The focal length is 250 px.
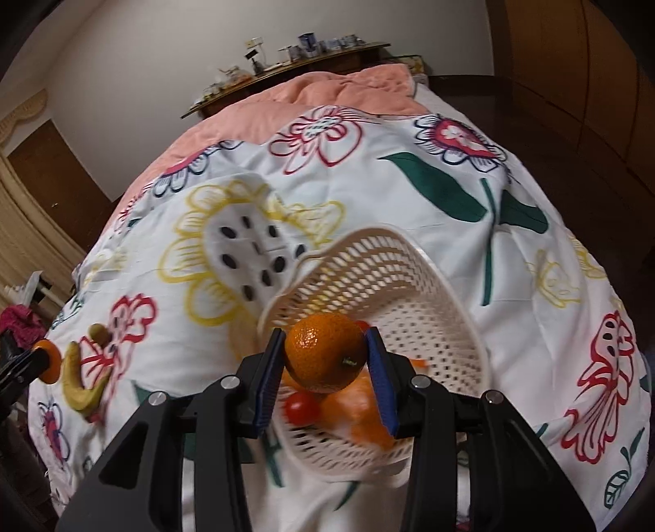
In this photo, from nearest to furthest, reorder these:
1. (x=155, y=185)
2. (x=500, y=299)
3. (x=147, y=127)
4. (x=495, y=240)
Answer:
(x=500, y=299)
(x=495, y=240)
(x=155, y=185)
(x=147, y=127)

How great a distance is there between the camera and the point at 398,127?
0.43 meters

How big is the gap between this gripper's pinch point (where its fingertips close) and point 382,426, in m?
0.08

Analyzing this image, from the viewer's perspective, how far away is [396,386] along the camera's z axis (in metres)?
0.08

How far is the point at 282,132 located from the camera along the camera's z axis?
1.358 ft

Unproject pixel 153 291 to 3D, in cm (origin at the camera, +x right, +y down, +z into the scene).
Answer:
(-15.9, 2.0, 19.3)

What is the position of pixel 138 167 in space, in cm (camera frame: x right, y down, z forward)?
(-260.5, -141.4, 256.3)

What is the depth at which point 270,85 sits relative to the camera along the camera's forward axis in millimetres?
1812

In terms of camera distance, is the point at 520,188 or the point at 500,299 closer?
the point at 500,299

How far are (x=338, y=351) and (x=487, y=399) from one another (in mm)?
63

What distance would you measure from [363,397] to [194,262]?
0.613 feet

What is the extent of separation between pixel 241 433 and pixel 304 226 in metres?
0.26

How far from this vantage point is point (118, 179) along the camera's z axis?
102.18 inches

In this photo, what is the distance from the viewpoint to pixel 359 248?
0.657 feet

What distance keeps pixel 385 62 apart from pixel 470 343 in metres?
2.67

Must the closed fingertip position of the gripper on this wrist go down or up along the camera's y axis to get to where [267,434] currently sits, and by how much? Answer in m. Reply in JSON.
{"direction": "down", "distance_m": 0.095}

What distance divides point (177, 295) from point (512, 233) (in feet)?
1.11

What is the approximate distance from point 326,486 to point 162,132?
3472 mm

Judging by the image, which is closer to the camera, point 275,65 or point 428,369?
point 428,369

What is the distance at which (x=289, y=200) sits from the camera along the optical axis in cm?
33.8

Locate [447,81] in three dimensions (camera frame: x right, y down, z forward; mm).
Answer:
(1384, -2139, 2011)

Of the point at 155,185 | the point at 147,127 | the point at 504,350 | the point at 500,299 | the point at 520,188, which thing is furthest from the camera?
the point at 147,127

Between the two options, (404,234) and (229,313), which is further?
(229,313)

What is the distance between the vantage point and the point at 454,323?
0.15 meters

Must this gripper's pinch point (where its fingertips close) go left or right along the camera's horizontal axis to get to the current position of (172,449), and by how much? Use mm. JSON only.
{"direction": "left", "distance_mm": 48}

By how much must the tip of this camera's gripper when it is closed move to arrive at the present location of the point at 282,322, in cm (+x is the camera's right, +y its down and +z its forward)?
(-4.3, 1.4, 10.5)

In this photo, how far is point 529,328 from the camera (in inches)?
6.35
